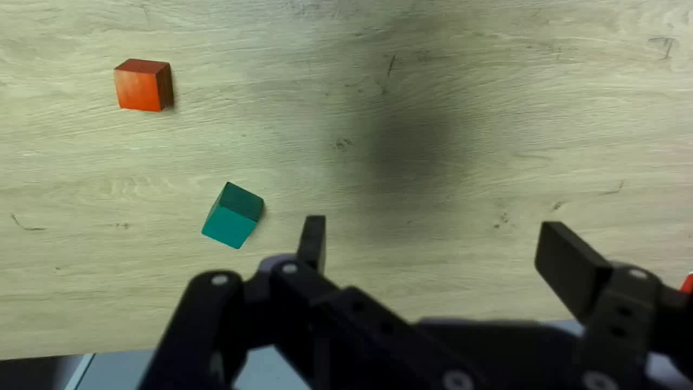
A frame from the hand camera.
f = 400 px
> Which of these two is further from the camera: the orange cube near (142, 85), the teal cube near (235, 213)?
The teal cube
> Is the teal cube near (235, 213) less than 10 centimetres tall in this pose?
Yep
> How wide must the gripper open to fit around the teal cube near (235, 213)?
About 5.4 centimetres
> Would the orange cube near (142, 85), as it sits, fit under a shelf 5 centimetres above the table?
Yep
